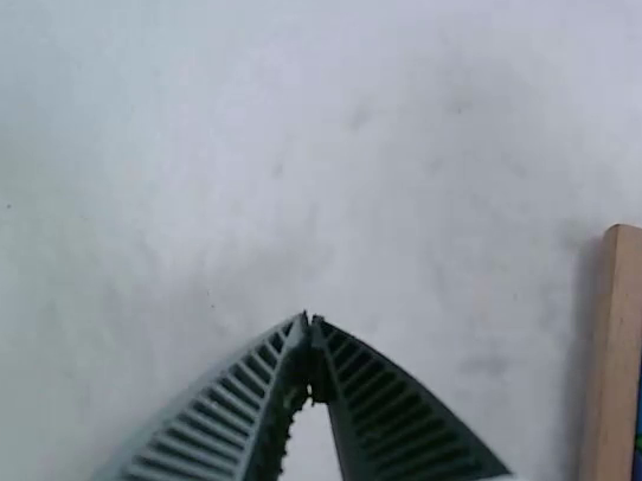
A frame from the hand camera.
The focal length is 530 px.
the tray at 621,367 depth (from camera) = 146mm
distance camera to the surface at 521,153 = 173mm
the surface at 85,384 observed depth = 154mm
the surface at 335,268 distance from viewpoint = 163mm
